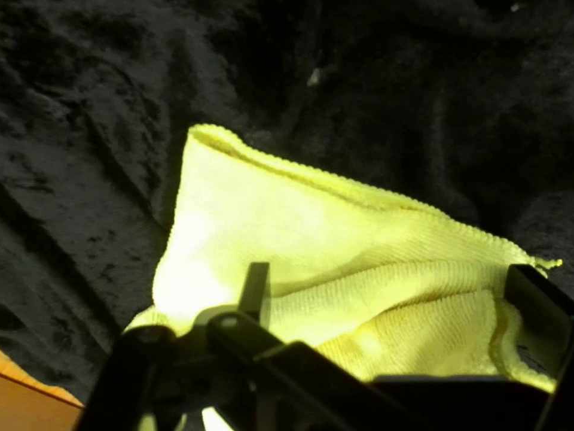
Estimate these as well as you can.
What's the z-distance of the yellow cloth at column 305, row 233 from the camera? Tell me briefly.
16.5 cm.
Any idea how far point column 517, row 231 is from the yellow cloth at column 305, row 233? Tell me briefly.
About 8.6 cm apart.
Camera-to-point column 547, row 284 range? Tell me briefly.
About 13.4 cm from the camera.
